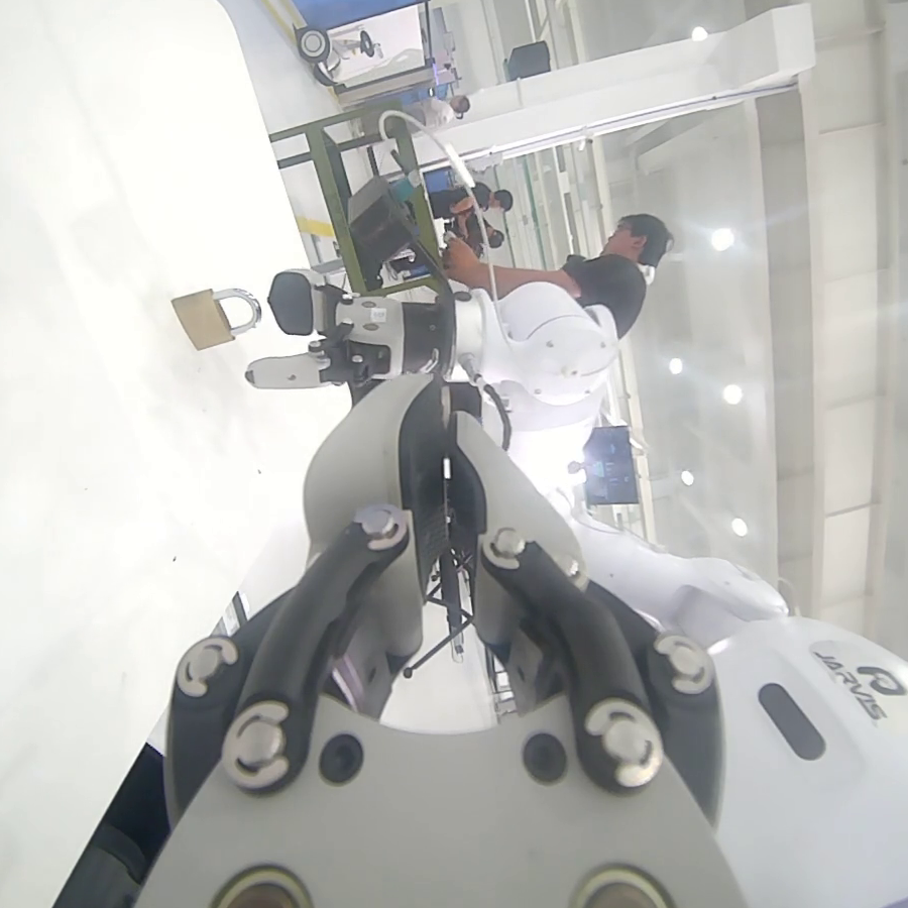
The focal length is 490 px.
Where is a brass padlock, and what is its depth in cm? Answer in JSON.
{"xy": [201, 315], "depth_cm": 38.2}
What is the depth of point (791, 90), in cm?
313.3
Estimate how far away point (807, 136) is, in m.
3.100
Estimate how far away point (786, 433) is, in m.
3.985
